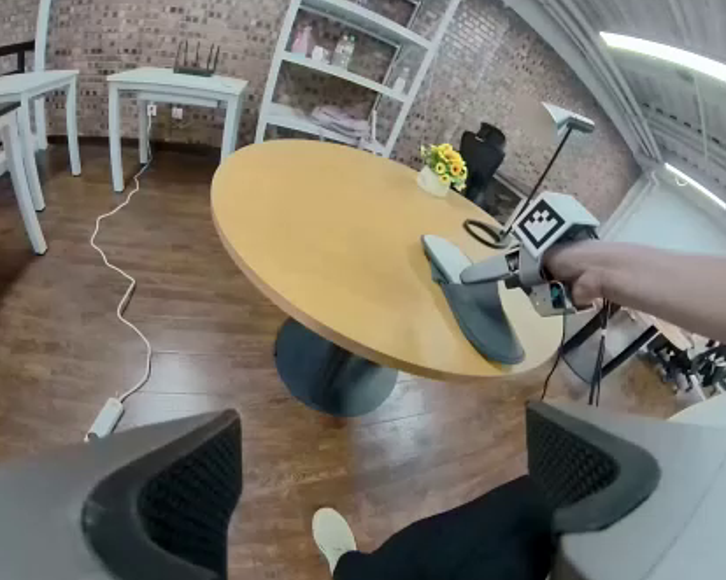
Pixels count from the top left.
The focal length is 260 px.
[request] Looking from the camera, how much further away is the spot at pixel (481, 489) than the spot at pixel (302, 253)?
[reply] By about 521 mm.
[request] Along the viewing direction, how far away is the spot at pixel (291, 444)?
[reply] About 885 mm.
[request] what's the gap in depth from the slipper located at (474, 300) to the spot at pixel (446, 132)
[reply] It's 2226 mm deeper.
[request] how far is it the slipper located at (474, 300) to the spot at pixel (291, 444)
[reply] 841 mm
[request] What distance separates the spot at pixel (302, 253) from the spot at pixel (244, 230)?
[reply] I get 106 mm.
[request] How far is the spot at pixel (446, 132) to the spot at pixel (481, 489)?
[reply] approx 3239 mm
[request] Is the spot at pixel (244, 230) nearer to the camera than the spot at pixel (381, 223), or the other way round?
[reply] That would be the spot at pixel (244, 230).
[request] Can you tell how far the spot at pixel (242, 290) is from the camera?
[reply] Its depth is about 1307 mm.
